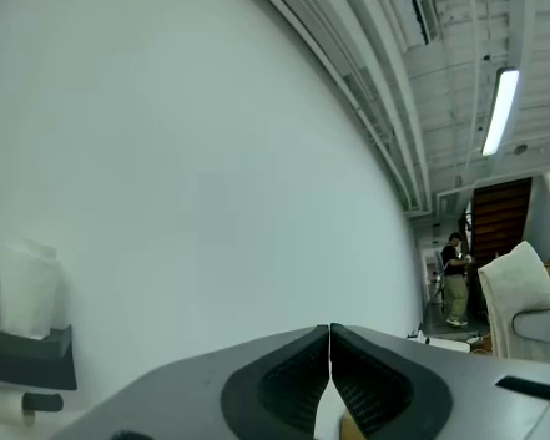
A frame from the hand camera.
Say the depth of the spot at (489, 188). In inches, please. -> 79.3 in
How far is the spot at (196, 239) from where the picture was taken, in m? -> 0.368 m
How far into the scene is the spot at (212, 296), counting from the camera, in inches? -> 14.3 in
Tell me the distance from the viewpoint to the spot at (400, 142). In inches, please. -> 57.6 in
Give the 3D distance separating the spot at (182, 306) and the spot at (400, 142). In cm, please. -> 196.9 cm
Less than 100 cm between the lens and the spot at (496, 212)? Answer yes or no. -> no
